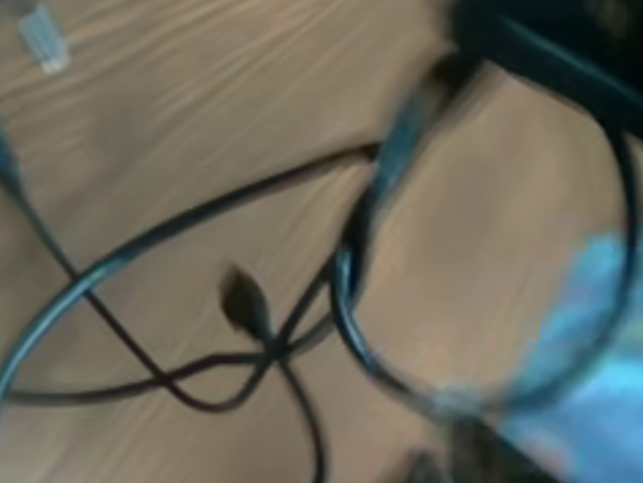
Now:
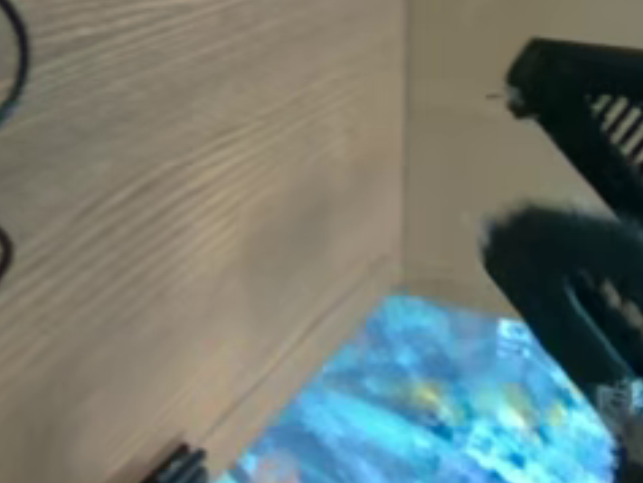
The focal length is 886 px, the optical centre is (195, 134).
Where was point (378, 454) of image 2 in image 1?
[629, 407]
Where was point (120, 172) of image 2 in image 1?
[271, 209]
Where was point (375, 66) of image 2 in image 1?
hidden
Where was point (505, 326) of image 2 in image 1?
out of view
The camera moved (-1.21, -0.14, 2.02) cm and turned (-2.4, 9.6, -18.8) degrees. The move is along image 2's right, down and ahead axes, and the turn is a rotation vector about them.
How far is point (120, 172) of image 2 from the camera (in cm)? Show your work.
In image 1: (271, 209)
Lens distortion: small
Corrected for the turn = (271, 209) rotated by (2.4, -9.6, 18.8) degrees = (103, 169)
Disparity in x = 103 - 120 = -17 px
Pixels from centre = 103 - 195 = -92 px
Depth = (focal length * move right - pixels from centre * move ahead) / disparity = (886 * (-1.21) - (-92) * 2.02) / (-17) = (-1072.06 - (-185.84)) / (-17) = -886.22 / (-17) = 52.1 cm
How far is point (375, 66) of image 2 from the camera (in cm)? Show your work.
In image 1: hidden, so can't triangulate
Depth: about 81.1 cm
